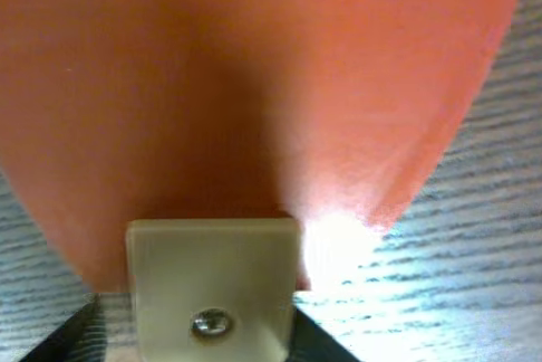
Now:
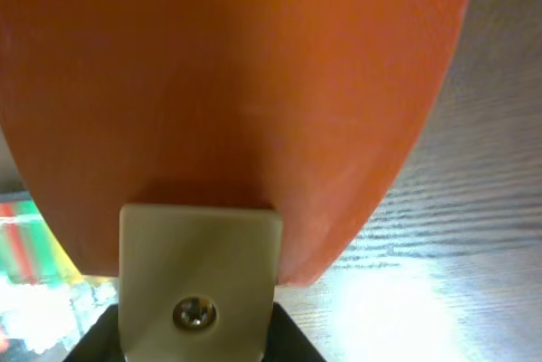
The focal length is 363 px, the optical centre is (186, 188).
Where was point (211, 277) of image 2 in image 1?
moved
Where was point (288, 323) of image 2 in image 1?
on the gripper
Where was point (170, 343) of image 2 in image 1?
moved
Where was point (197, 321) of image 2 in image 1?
moved
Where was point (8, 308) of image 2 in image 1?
out of view
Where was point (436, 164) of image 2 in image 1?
[530, 126]
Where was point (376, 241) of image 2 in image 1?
[400, 285]
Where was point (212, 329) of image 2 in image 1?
moved
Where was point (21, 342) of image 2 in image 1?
out of view
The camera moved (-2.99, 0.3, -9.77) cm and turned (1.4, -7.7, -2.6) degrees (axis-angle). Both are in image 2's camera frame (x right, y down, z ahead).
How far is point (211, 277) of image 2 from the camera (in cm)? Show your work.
In image 1: it moved, so can't triangulate
Depth by eye ≈ 7.2 cm
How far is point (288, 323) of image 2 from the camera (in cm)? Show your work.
In image 1: it moves with the camera, so can't triangulate
Depth by eye ≈ 7.8 cm
